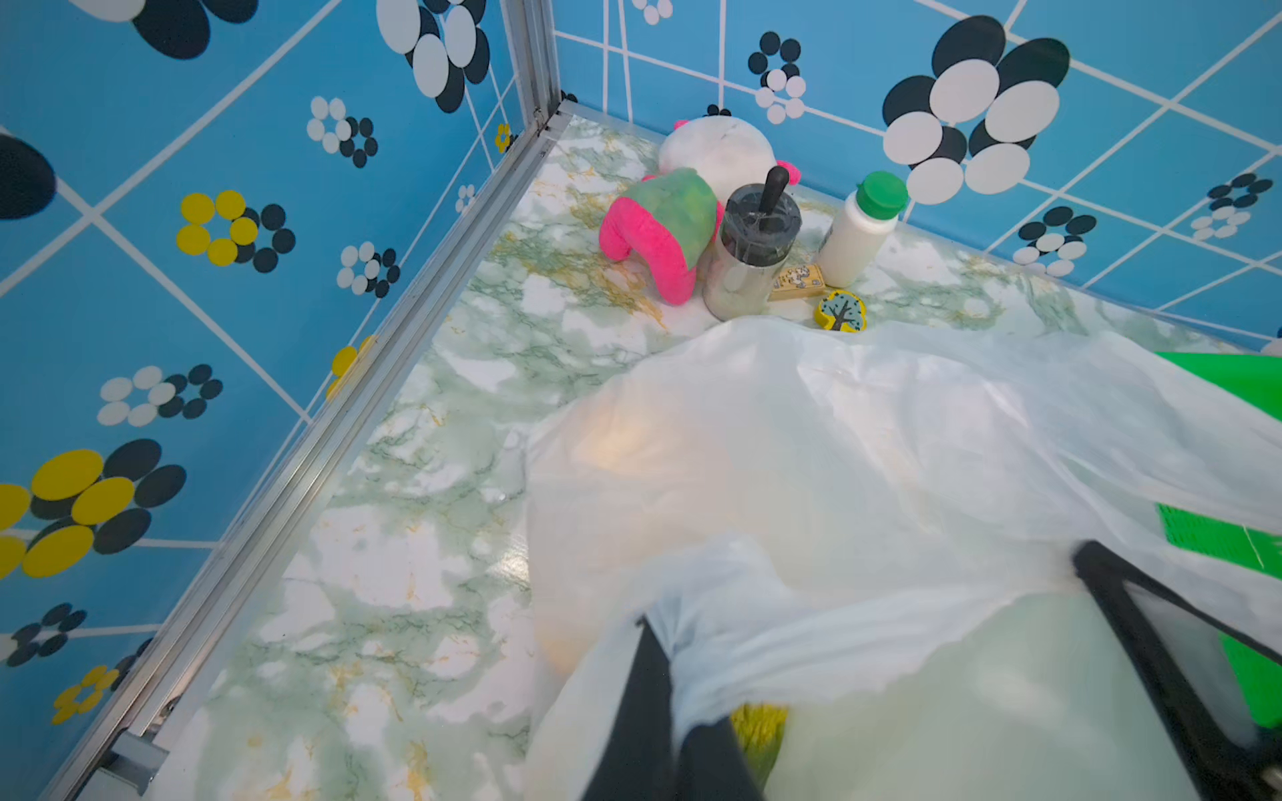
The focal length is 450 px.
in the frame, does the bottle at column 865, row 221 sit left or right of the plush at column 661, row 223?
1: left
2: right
2
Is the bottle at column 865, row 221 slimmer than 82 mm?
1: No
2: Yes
2
